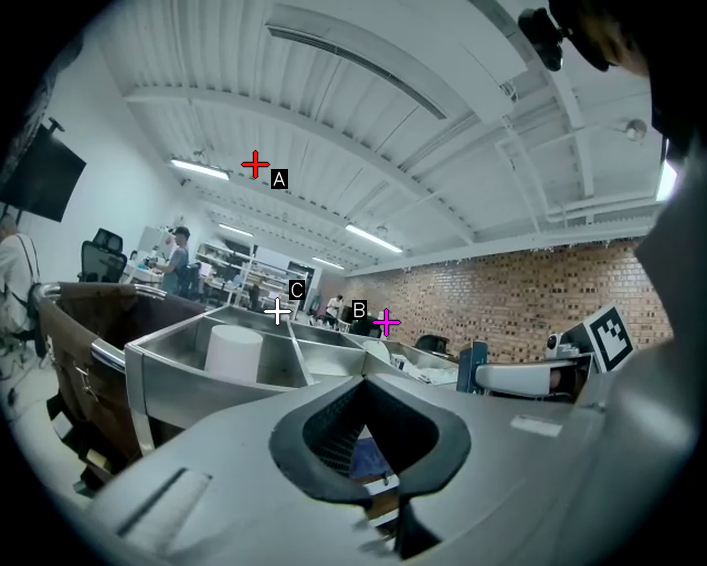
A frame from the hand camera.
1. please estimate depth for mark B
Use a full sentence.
The z-distance from the camera to mark B is 353 centimetres.
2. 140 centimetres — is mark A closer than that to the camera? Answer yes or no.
No.
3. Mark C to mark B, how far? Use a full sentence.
The distance from mark C to mark B is 293 centimetres.
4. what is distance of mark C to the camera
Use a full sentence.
The z-distance from the camera to mark C is 430 centimetres.
